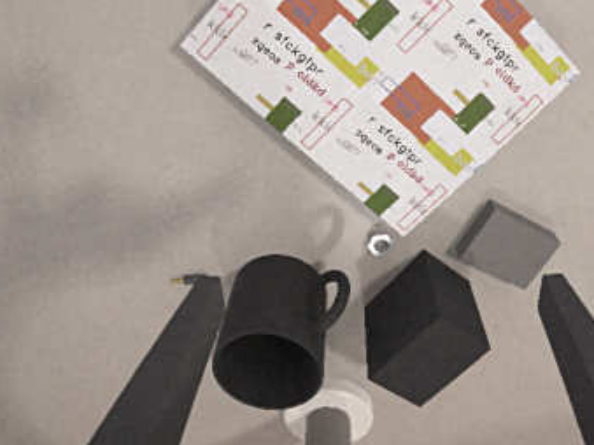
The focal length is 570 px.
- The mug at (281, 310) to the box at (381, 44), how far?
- Between the mug at (281, 310) and the box at (381, 44), the distance is 20.4 centimetres.
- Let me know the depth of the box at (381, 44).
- Measured from the camera, the box at (381, 44) is 35.7 centimetres away.
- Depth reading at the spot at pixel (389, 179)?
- From the lens, the spot at pixel (389, 179) is about 40.3 centimetres away.
